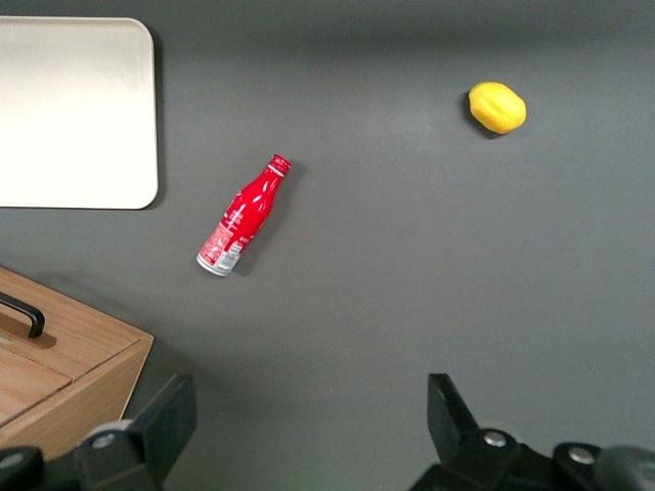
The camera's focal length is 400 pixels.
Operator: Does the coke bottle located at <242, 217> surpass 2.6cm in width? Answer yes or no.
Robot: Yes
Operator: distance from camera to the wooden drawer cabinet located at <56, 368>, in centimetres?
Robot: It's 44.6cm away.
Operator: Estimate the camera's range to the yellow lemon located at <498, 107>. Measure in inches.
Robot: The yellow lemon located at <498, 107> sits about 20.4in away.
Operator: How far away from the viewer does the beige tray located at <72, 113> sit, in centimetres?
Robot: I'd estimate 57.8cm.
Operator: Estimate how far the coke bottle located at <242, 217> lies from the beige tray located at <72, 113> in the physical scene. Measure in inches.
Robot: Around 12.2in.
